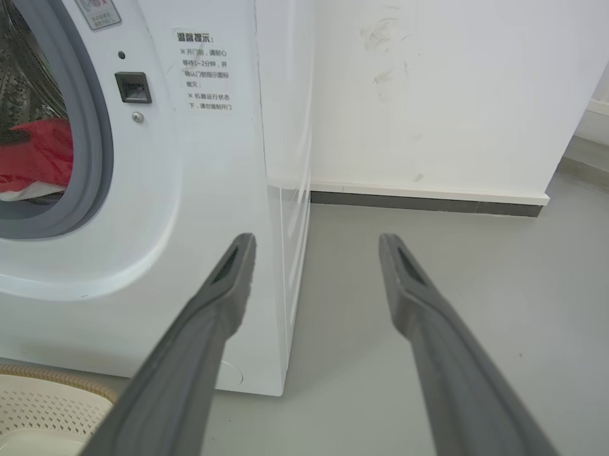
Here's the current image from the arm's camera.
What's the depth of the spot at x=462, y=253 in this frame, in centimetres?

About 79.2 cm.

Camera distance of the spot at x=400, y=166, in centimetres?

The spot at x=400, y=166 sits about 85.6 cm away.

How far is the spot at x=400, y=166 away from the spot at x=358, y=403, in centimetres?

approx 60.2 cm

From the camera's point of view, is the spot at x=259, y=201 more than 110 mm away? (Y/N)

Y

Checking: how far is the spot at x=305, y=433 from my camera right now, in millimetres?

Depth: 478 mm.

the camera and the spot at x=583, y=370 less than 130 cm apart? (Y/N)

Y

